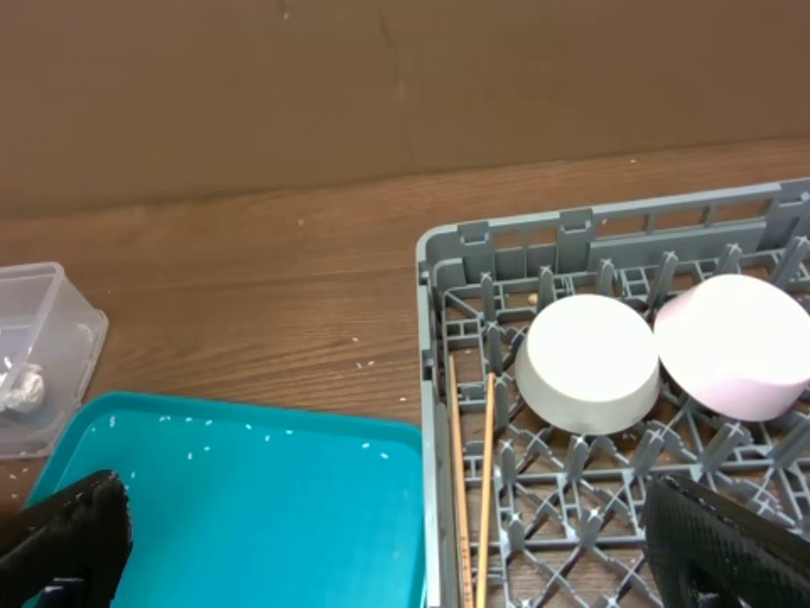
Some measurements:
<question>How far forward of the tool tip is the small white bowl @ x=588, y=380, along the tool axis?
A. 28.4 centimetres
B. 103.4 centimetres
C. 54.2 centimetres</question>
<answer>A</answer>
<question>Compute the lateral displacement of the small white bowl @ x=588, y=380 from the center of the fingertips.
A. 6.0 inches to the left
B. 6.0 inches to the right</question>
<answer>B</answer>
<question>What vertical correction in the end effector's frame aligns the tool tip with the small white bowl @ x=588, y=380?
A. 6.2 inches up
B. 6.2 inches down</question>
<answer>B</answer>
